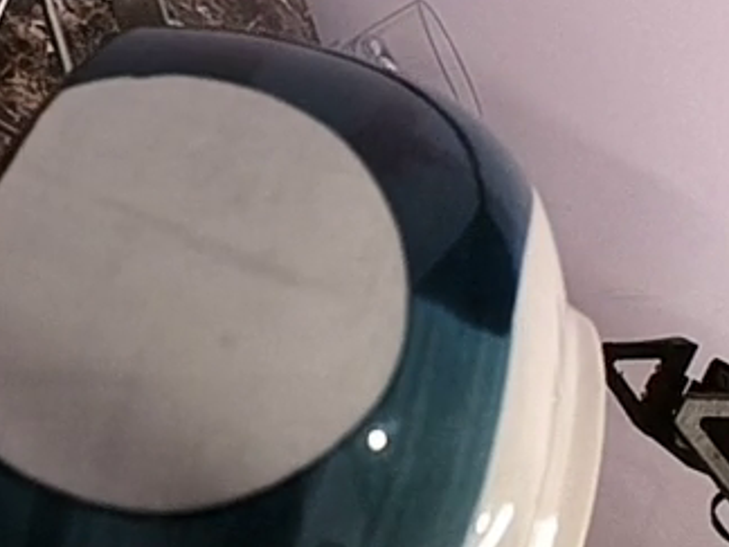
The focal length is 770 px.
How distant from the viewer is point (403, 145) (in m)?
0.07

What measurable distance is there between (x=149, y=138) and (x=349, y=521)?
1.43 inches

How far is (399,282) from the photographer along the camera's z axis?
6.4 cm

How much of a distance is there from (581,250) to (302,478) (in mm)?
694

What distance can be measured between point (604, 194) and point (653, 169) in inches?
2.07

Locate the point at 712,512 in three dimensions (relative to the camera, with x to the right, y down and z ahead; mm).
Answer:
(368, 246, 730)

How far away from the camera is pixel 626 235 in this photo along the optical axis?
702 millimetres

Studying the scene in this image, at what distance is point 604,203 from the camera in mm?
703

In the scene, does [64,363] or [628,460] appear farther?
[628,460]

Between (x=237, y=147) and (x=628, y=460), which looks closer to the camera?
(x=237, y=147)

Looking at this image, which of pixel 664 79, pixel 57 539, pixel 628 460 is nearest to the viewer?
pixel 57 539

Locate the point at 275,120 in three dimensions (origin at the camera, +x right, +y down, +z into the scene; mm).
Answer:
(-8, -14, 68)

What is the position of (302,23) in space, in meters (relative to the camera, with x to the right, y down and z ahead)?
(-0.049, -0.212, 0.634)

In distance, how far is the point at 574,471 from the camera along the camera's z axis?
7.4 cm

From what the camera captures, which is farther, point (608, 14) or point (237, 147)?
point (608, 14)

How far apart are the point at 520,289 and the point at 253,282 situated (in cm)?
2.6

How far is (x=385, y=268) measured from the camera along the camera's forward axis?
6.4 centimetres

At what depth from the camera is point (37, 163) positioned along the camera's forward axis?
0.206 feet

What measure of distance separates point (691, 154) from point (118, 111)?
69.3 cm

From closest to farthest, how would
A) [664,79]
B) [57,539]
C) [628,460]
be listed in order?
1. [57,539]
2. [664,79]
3. [628,460]

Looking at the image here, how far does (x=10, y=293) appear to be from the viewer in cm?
5.7

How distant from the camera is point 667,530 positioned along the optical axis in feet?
2.46

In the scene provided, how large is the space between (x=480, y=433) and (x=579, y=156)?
2.221 ft
